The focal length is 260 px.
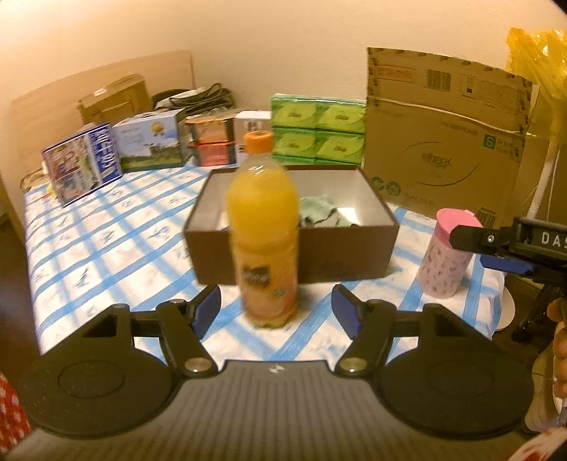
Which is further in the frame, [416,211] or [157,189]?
[157,189]

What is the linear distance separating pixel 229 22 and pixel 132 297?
1.636 meters

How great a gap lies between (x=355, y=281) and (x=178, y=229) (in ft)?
1.334

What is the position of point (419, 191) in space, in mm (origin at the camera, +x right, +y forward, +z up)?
(356, 587, 82)

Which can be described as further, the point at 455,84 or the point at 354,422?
the point at 455,84

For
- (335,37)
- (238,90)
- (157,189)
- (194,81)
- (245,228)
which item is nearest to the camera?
(245,228)

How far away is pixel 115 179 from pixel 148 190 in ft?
0.758

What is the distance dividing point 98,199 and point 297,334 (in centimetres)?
77.4

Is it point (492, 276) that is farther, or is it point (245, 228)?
point (492, 276)

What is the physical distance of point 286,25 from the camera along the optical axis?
1090 millimetres

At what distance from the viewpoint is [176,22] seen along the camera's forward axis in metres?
1.400

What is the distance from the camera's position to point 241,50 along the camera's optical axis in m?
1.342

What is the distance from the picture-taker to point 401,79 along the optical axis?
480mm

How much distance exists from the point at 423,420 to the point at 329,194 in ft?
1.973

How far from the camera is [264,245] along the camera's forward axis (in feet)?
0.975

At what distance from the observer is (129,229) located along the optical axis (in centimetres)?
59.8

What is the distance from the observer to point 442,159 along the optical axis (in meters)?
0.503

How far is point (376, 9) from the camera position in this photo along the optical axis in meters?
0.777

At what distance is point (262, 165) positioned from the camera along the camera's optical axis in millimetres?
274

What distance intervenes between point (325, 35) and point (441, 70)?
2.738 feet

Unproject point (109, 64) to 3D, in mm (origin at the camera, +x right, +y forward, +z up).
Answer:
(-1043, 1178, 1004)

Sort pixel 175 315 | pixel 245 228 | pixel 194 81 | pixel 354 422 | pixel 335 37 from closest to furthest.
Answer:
pixel 354 422
pixel 175 315
pixel 245 228
pixel 335 37
pixel 194 81

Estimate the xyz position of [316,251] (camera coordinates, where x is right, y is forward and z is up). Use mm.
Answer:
(63, 404, -42)
